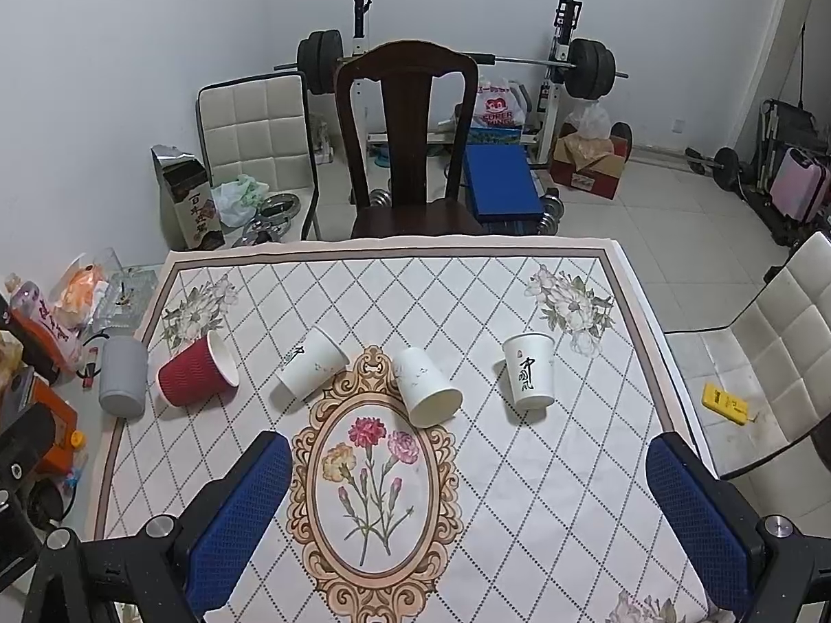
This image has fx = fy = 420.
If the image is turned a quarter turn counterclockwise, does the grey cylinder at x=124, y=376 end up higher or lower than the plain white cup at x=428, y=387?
Lower

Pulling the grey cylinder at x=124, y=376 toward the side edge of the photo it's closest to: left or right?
Left

